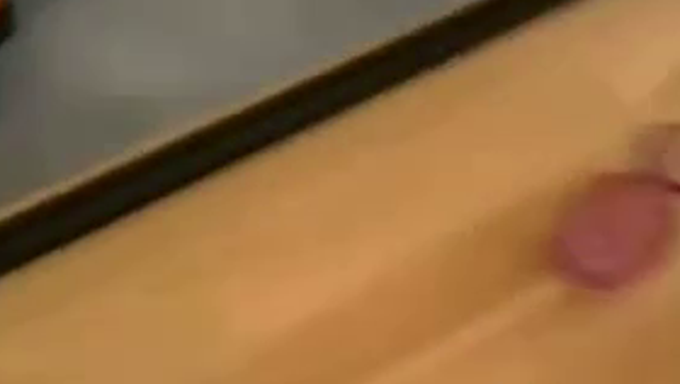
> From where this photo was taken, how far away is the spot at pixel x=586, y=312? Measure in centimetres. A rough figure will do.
~43 cm
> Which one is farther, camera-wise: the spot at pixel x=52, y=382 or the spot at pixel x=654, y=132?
The spot at pixel x=654, y=132
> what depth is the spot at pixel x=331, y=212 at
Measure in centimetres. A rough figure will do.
~45 cm
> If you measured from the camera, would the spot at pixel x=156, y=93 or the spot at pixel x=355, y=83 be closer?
The spot at pixel x=355, y=83
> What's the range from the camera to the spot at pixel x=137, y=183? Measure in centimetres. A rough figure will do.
~43 cm
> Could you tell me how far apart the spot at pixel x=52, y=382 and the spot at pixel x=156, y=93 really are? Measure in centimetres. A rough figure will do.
~115 cm
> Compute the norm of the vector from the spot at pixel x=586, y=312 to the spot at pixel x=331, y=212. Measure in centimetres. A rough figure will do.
~15 cm
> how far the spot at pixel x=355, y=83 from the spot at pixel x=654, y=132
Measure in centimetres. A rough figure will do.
~19 cm
